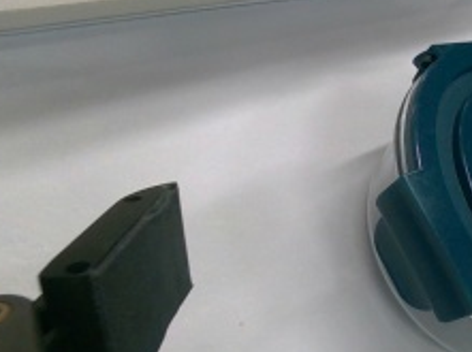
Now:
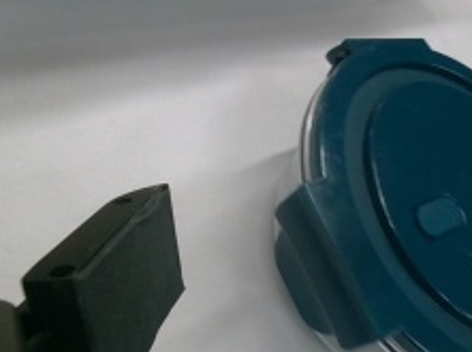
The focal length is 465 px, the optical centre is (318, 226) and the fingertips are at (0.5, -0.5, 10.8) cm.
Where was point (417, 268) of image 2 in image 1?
out of view
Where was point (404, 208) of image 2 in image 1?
out of view
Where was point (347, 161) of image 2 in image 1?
[439, 154]
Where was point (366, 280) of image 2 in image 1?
[461, 260]
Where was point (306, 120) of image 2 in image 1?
[400, 118]
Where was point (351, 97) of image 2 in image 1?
[440, 96]
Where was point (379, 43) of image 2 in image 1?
[463, 46]
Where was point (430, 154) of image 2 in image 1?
out of view
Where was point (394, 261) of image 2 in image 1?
out of view
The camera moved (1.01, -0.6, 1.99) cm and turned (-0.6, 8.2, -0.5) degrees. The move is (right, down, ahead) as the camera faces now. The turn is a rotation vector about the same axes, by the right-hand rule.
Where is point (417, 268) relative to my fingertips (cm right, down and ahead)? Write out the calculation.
Match in image 1: out of view, so can't triangulate
Depth ≈ 14.2 cm
Right of the camera = (x - centre x) · depth / focal length = (417 - 318) · 14.2 / 465 = 3.0 cm
Down from the camera = (y - centre y) · depth / focal length = (268 - 226) · 14.2 / 465 = 1.3 cm
From the fingertips = (right, down, depth) - fingertips = (3.0, 1.3, 14.2) - (0.5, -0.5, 10.8) = (2.5, 1.8, 3.4) cm
Would the fingertips close on that exact spot? no
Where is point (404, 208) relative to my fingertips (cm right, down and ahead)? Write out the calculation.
Match in image 1: out of view, so can't triangulate
Depth ≈ 15.0 cm
Right of the camera = (x - centre x) · depth / focal length = (404 - 318) · 15.0 / 465 = 2.8 cm
Down from the camera = (y - centre y) · depth / focal length = (208 - 226) · 15.0 / 465 = -0.6 cm
From the fingertips = (right, down, depth) - fingertips = (2.8, -0.6, 15.0) - (0.5, -0.5, 10.8) = (2.3, -0.1, 4.2) cm
Would the fingertips close on that exact spot? no
